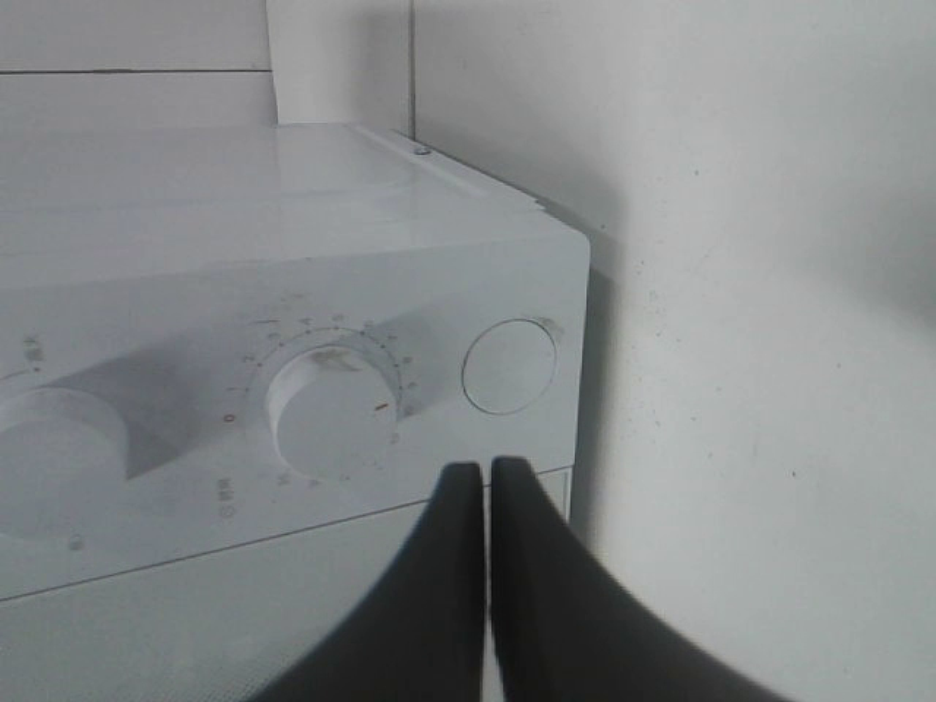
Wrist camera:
Would you mind estimating how wide the round button at (508, 369) is?
Answer:
3.5 centimeters.
Depth reading at the round button at (508, 369)?
Answer:
24.8 centimeters.
